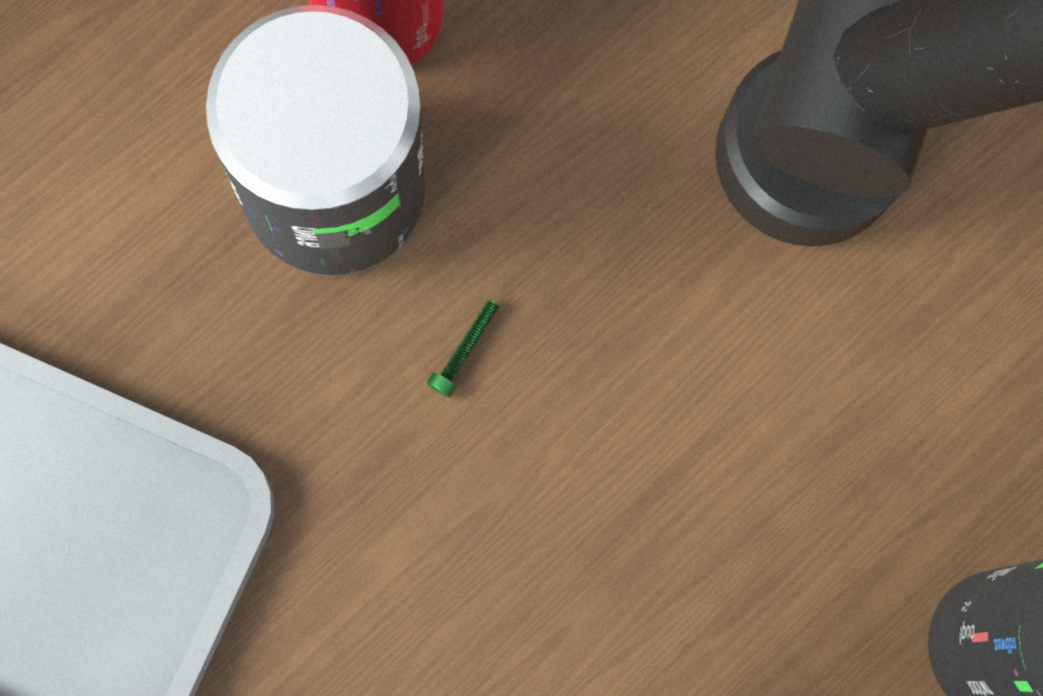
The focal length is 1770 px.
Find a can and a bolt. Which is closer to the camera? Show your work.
Can: pixel (320, 138), depth ~ 61.0 cm
Bolt: pixel (462, 351), depth ~ 70.1 cm
Compare the depths: 61.0 < 70.1
Answer: can
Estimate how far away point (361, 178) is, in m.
0.608
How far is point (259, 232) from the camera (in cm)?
68.5
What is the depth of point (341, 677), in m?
0.684
